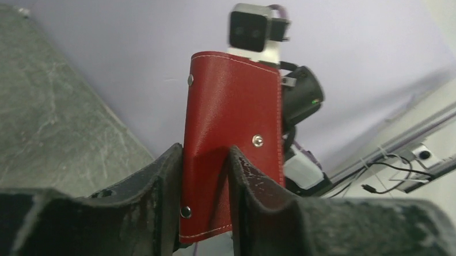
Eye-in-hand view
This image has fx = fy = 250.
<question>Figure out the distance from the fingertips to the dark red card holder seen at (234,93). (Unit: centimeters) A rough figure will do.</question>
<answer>4</answer>
